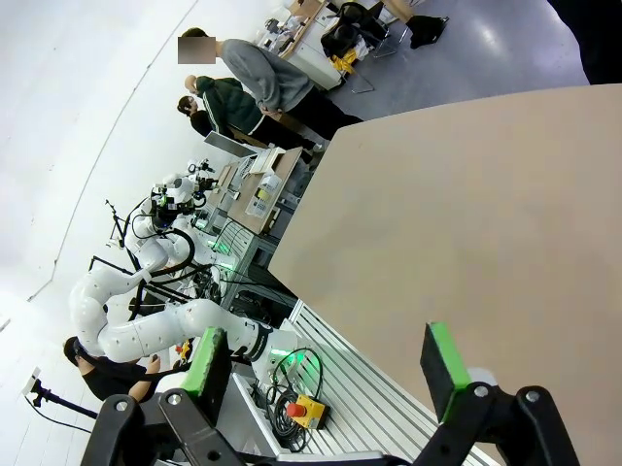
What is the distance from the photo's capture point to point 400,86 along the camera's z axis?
2.913 m

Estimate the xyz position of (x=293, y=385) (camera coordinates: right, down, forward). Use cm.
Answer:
(-5.8, 46.3, 104.1)

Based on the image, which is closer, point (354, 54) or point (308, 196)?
point (308, 196)

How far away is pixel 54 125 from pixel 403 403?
13.642 feet

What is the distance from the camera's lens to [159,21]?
3157mm

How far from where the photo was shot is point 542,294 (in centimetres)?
40.1

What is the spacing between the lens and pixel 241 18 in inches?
137.63

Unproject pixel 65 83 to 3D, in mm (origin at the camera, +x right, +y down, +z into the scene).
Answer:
(-2722, -1710, 2924)

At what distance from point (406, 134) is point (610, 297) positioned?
0.659 meters

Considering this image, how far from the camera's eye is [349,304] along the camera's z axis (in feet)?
2.509

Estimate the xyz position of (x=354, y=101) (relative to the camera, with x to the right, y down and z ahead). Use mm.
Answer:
(462, -1522, 3675)

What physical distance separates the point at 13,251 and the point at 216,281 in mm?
3124

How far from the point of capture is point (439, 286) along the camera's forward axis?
0.572 metres

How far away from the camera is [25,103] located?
9.079 feet

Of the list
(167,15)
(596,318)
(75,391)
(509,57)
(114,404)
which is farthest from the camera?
(167,15)

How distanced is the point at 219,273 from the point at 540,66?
2.338m

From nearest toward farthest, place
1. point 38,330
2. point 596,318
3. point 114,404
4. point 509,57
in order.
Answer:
1. point 114,404
2. point 596,318
3. point 509,57
4. point 38,330

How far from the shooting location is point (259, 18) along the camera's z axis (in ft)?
11.710

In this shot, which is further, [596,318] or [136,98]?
[136,98]

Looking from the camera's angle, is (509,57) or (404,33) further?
(404,33)

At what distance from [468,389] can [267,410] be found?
44.21 inches

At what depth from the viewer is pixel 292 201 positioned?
2.152 m

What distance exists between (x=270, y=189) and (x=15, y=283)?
11.117 feet
